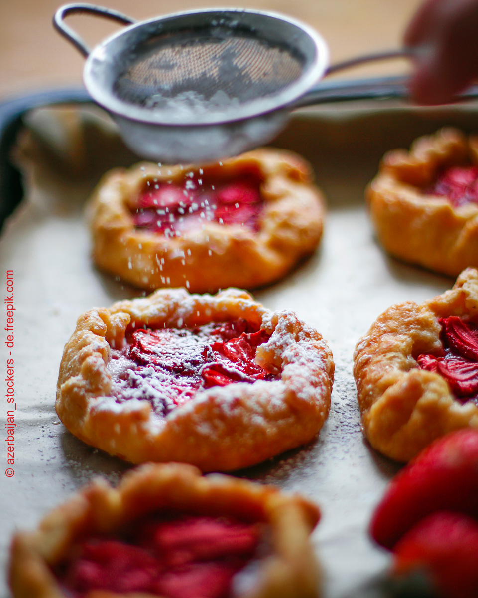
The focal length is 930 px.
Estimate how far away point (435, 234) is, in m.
0.431
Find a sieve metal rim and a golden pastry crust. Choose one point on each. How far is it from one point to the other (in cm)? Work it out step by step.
Sieve metal rim: at (201, 119), depth ≈ 31.7 cm
Golden pastry crust: at (213, 408), depth ≈ 32.4 cm
Difference across the image ≈ 10.0 cm
Depth difference = 32.4 - 31.7 = 0.7 cm
Distance = √(difference across the image² + depth difference²) = √(10.0² + 0.7²) = 10.0 cm
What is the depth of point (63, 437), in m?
0.356
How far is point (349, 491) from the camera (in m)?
0.327
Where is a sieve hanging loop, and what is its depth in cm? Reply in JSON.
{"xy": [83, 11], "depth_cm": 35.4}
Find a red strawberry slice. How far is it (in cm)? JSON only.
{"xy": [202, 539], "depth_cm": 27.5}
